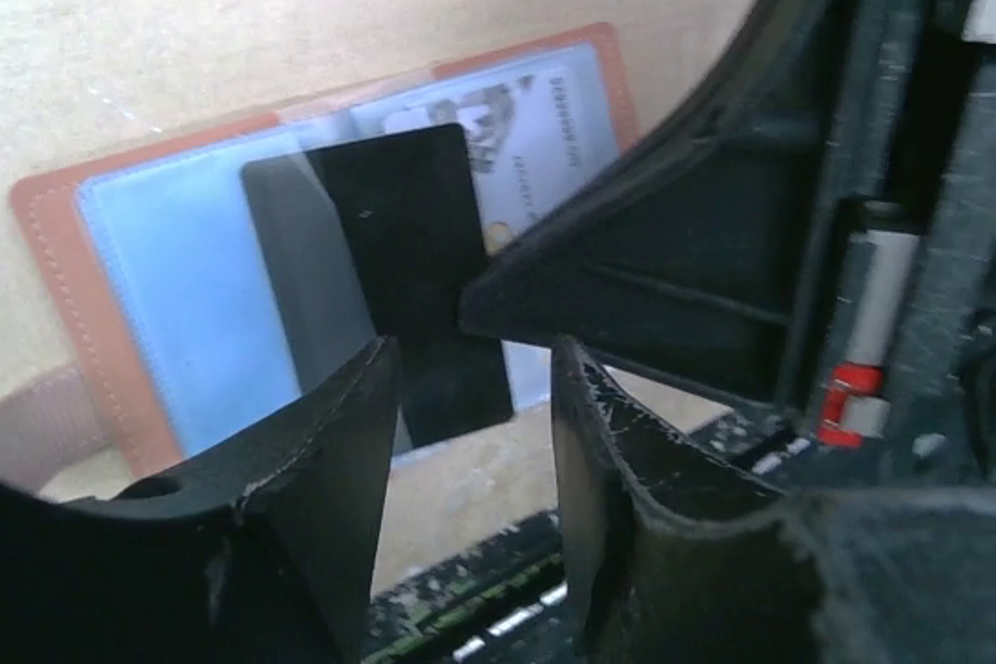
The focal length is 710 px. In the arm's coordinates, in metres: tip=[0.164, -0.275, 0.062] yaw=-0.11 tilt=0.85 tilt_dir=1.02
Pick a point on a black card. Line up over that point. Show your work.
Black card: at (402, 245)
Where the gripper would land: (414, 318)
Error right in the image ~ -0.003 m
Error up in the image ~ 0.019 m
Image right, in the arm's axes = (cos(yaw), sin(yaw)) = (cos(-0.11), sin(-0.11)) = (0.994, -0.110)
Image up, in the arm's axes = (-sin(yaw), cos(yaw)) = (0.110, 0.994)
Move = error right * image right + error up * image up = -0.003 * (0.994, -0.110) + 0.019 * (0.110, 0.994) = (-0.001, 0.019) m
Goal = tip + move = (0.164, -0.275) + (-0.001, 0.019) = (0.163, -0.256) m
Distance to move = sqrt((-0.001)**2 + 0.019**2) = 0.019 m
Lined up before the move (within 0.02 m)? 0.019 < 0.02, so yes
